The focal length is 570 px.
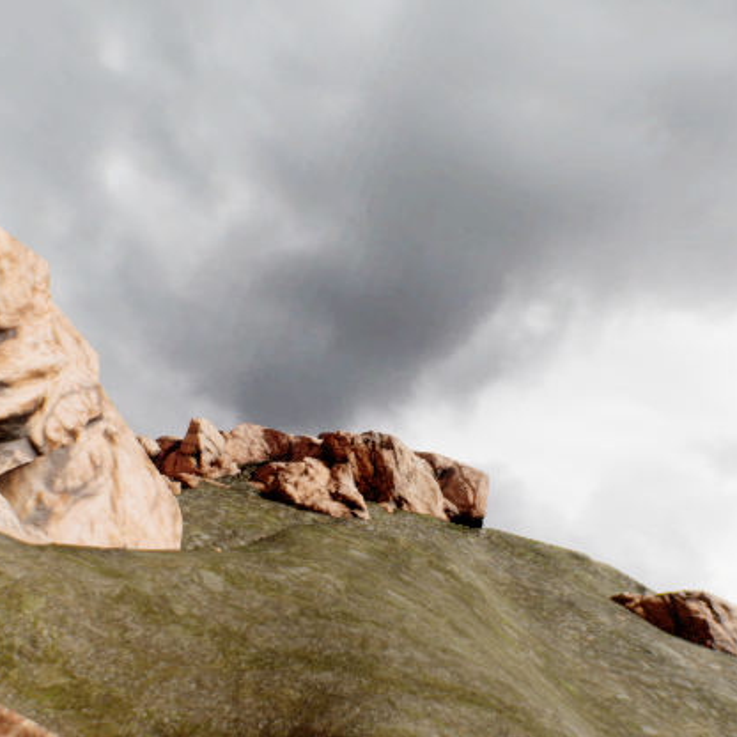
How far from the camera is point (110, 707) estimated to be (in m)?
8.21

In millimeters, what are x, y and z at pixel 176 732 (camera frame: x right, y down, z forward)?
(-2903, 5508, 7863)

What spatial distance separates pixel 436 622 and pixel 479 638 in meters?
3.34

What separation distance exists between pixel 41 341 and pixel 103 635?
738 centimetres

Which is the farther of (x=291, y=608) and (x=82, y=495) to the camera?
(x=82, y=495)

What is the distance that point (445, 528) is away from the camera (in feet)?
220

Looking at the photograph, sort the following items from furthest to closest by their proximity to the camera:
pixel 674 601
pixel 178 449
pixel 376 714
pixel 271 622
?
pixel 178 449 → pixel 674 601 → pixel 271 622 → pixel 376 714

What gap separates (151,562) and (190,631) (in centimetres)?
390

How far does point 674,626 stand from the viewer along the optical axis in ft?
160

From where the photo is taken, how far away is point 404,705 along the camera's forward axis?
8.71m

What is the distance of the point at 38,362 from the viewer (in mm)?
13748

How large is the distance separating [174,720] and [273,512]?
50.3 m

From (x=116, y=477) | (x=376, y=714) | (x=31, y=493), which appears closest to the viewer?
(x=376, y=714)

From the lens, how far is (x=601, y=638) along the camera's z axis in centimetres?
3469

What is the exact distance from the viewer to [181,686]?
9.20 m

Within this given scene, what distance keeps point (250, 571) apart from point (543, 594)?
122ft

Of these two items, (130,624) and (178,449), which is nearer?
(130,624)

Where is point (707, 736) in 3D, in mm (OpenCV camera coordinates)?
(14482, 15744, 22574)

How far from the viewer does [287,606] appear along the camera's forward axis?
46.0 feet

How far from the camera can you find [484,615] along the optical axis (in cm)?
2491

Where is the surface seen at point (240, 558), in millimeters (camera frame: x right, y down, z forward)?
(-4084, 6116, 17284)

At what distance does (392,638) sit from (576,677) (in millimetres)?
17137
